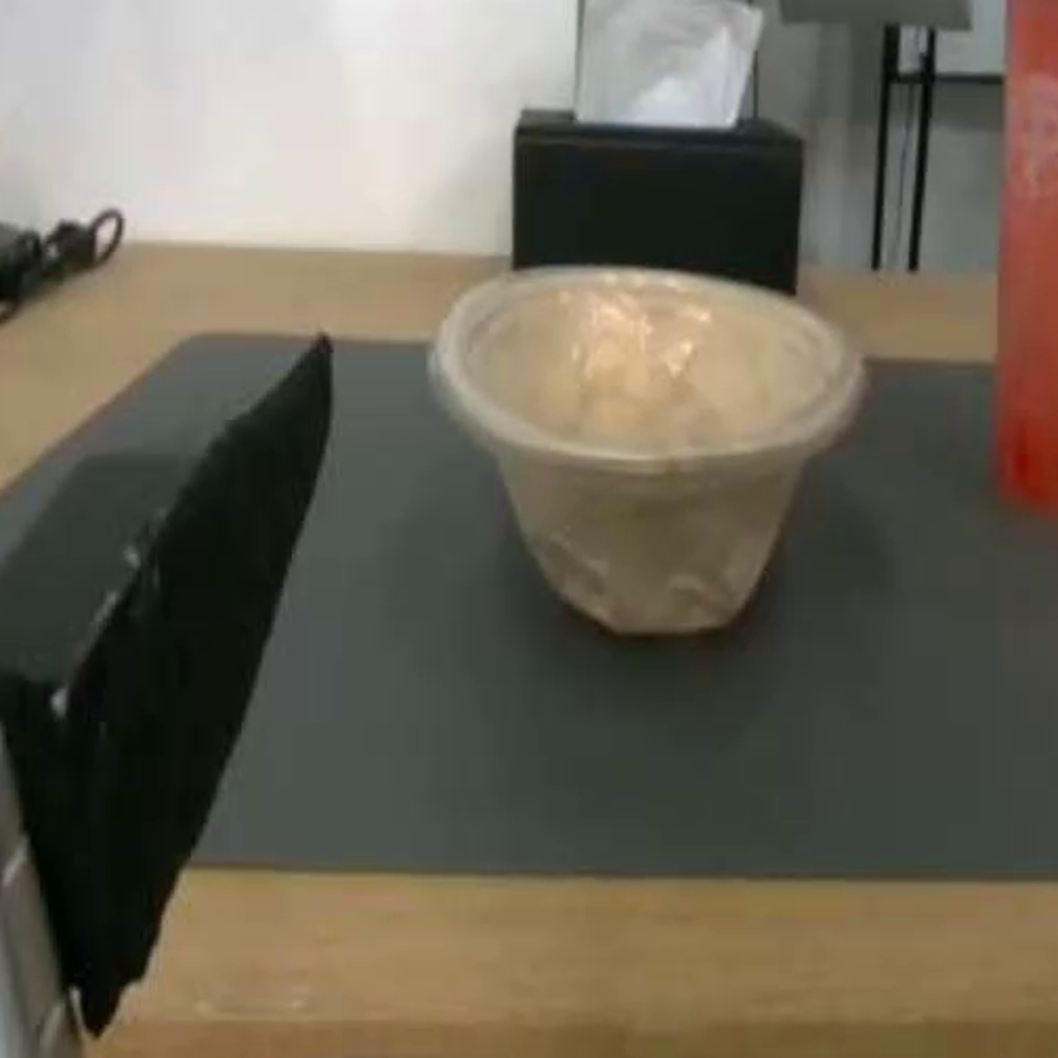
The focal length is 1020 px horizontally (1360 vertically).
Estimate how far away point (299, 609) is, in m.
0.359
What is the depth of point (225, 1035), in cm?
22.7
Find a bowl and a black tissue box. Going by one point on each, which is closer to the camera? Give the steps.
Bowl: at (647, 406), depth: about 43.3 cm
Black tissue box: at (605, 196), depth: about 68.4 cm
Compare the depths: 43.3 < 68.4
Closer: bowl
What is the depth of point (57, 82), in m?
0.814
